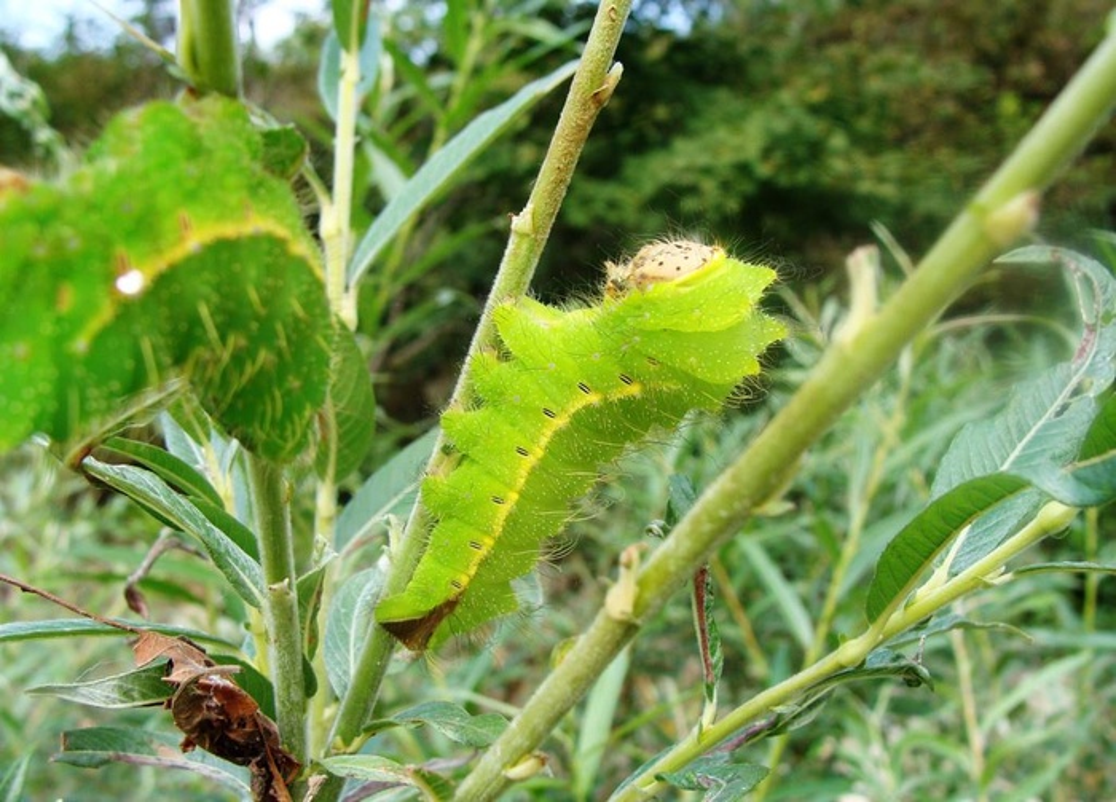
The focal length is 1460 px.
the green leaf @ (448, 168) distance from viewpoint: 10.9 inches
